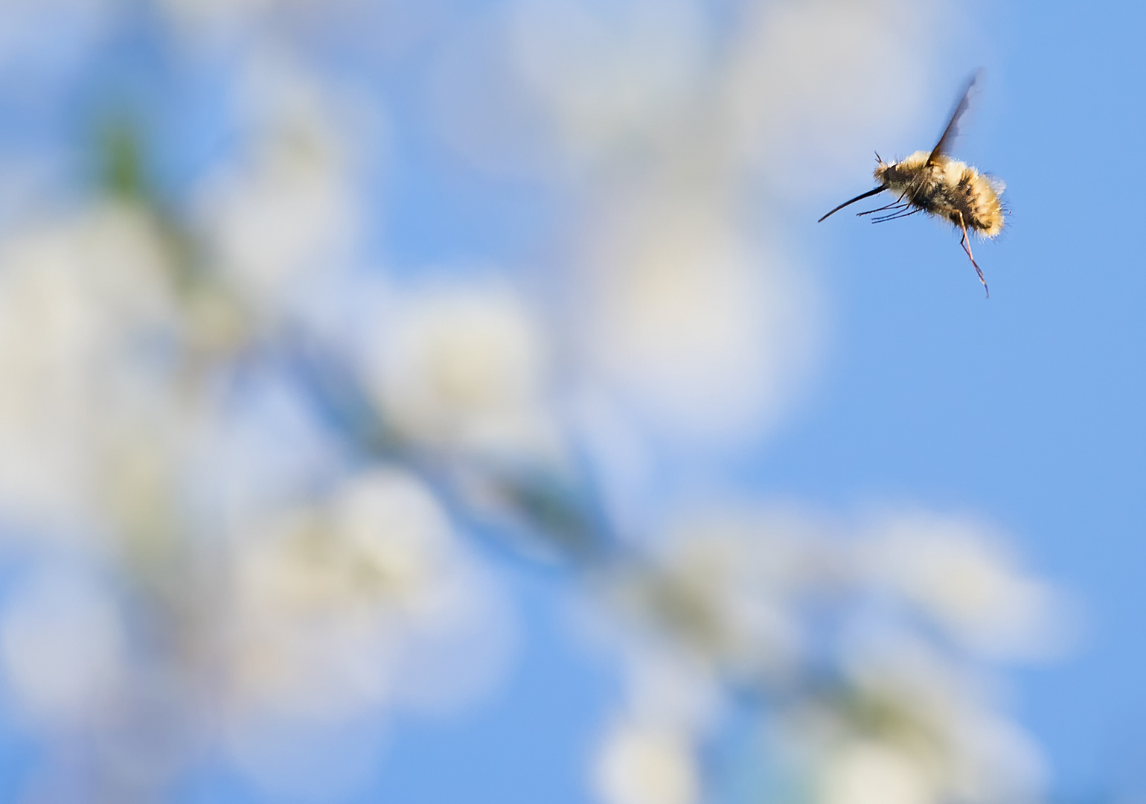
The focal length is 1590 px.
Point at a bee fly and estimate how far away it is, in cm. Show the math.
Location: (941, 189)
Edge pixels: (876, 159), (1003, 212)
Apparent size = √((1003 - 876)² + (212 - 159)²) = 138 px
Actual size ≈ 1.1 cm
Distance = focal length × actual size / apparent size = 1590 × 1.1 / 138 = 12.7 cm
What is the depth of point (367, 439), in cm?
15.2
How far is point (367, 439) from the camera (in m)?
0.152
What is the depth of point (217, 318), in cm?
15.4
